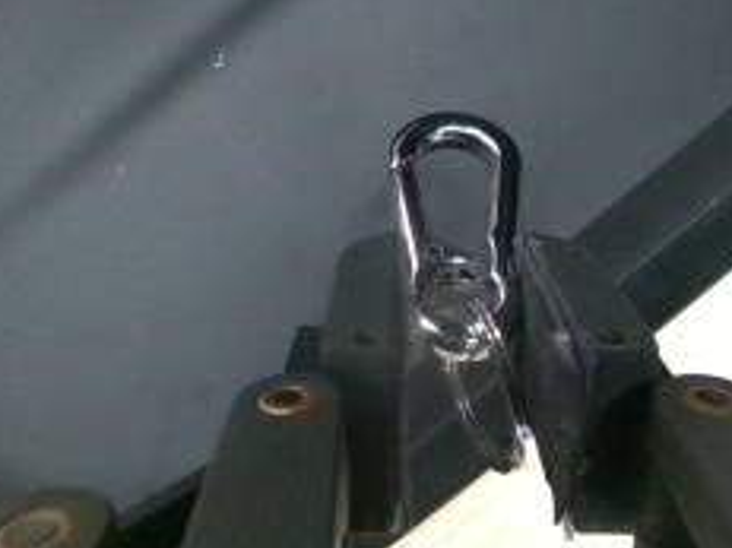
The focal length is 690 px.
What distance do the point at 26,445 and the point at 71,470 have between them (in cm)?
1.2

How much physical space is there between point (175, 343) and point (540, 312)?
3.92 inches

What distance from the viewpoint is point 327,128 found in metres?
0.16

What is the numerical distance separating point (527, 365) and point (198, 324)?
3.54 inches

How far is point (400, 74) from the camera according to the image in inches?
6.21

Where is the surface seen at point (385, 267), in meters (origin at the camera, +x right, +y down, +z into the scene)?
(0.003, -0.001, 0.096)

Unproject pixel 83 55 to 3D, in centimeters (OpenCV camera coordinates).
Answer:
(-6.2, -4.9, 15.3)

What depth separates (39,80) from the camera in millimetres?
153

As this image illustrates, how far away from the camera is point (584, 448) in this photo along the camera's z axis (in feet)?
0.26

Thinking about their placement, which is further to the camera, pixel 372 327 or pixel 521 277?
pixel 521 277

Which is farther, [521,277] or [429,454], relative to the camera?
[429,454]

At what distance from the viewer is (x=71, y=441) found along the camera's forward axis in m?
0.17

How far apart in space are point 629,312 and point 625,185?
0.09 m

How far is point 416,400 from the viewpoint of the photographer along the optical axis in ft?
0.54

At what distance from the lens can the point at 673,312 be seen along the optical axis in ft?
0.48

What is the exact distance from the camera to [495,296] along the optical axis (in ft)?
0.34

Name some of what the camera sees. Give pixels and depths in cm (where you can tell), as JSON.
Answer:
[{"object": "black oval tray", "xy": [42, 185], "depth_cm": 15.7}, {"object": "carabiner keyring", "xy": [454, 226]}]
